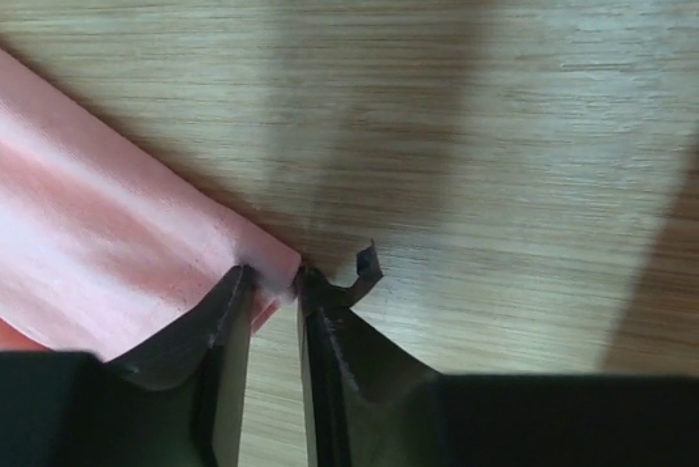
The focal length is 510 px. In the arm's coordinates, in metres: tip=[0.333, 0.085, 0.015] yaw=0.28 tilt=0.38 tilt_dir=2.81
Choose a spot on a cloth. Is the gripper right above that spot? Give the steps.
Cloth: pixel (24, 229)
Spot straight below the gripper: (273, 274)
Offset right in the picture: about -0.080 m
Offset up in the picture: about 0.003 m
Picture right, in the arm's axes = (cos(yaw), sin(yaw)) = (cos(0.28), sin(0.28)) = (0.961, 0.276)
Picture up, in the arm's axes = (-sin(yaw), cos(yaw)) = (-0.276, 0.961)
Move = offset right * picture right + offset up * picture up = -0.080 * (0.961, 0.276) + 0.003 * (-0.276, 0.961) = (-0.078, -0.019) m
Target = tip + move = (0.333, 0.085) + (-0.078, -0.019) = (0.255, 0.066) m
Distance to move = sqrt((-0.078)^2 + (-0.019)^2) = 0.080 m
Lined up (within 0.02 m)? 0.080 >= 0.02, so no
